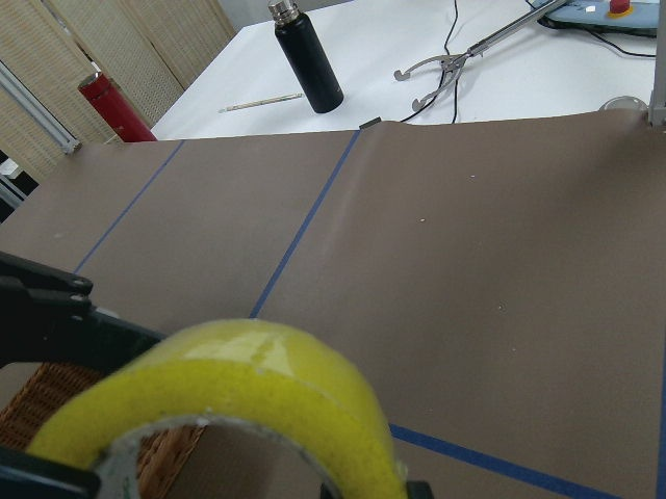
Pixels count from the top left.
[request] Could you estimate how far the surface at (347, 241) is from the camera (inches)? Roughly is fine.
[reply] 23 inches
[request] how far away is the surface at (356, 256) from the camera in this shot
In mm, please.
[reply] 552 millimeters
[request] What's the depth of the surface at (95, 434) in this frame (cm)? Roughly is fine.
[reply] 12 centimeters
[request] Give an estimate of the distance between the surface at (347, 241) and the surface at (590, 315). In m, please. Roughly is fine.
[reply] 0.27 meters
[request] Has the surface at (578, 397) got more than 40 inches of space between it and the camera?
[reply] no
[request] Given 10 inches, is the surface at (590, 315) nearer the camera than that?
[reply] no
